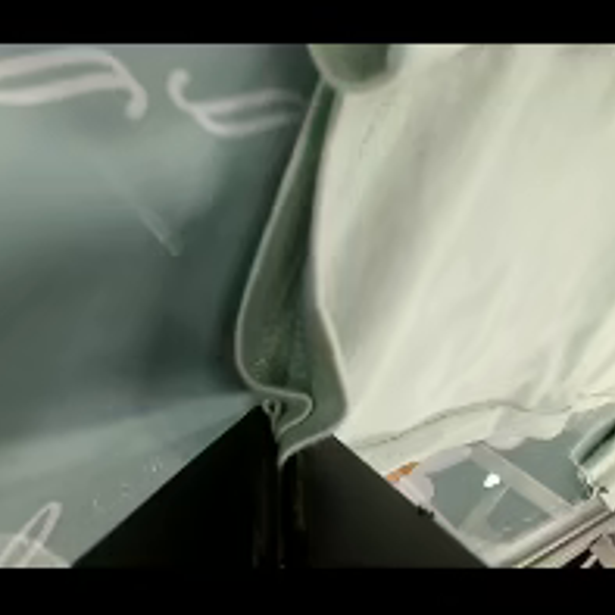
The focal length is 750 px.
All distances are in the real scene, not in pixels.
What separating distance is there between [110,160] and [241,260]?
3.6 cm

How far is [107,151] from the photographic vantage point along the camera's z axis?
0.11 m

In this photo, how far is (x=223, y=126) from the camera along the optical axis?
11.6 cm

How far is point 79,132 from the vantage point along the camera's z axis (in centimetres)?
10.2

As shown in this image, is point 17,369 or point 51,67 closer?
point 51,67

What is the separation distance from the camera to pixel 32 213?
0.348ft

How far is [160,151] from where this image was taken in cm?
11.2

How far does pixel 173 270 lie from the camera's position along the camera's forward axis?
12.8 cm

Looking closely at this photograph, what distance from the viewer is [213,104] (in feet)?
0.37

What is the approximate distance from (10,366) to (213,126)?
0.167 ft

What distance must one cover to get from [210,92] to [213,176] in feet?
0.05

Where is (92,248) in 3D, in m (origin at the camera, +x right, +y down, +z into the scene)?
(-0.033, -0.009, 0.116)

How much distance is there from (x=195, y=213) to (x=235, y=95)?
2.1 cm

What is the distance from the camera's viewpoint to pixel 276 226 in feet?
0.44

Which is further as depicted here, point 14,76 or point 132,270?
point 132,270

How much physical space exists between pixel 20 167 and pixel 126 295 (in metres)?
0.03

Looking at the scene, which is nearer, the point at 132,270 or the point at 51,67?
the point at 51,67

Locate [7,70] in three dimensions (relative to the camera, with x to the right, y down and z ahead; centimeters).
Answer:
(-3.7, -2.9, 9.2)

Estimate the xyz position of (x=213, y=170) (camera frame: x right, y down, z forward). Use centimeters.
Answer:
(-1.5, -2.2, 12.0)

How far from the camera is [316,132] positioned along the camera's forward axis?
12.7 cm

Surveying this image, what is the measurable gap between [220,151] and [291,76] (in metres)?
0.02
